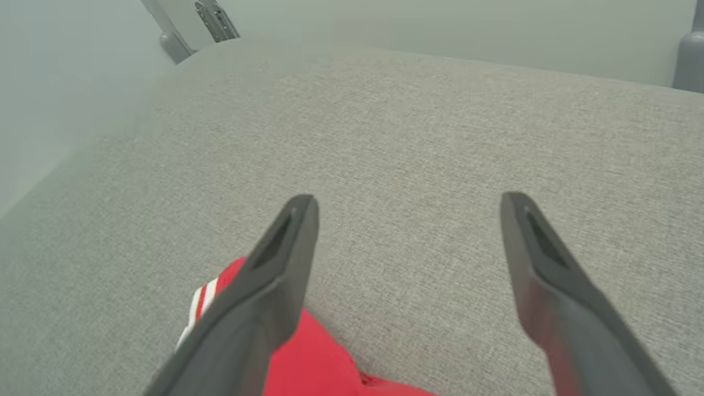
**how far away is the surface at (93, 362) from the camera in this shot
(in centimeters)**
32.0 centimeters

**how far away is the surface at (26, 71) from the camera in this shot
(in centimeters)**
77.0 centimeters

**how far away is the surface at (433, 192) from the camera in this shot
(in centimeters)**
30.4 centimeters

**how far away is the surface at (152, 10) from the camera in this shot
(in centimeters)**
89.5 centimeters

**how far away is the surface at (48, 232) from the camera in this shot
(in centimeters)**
43.4 centimeters

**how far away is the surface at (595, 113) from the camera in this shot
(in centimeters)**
29.9 centimeters

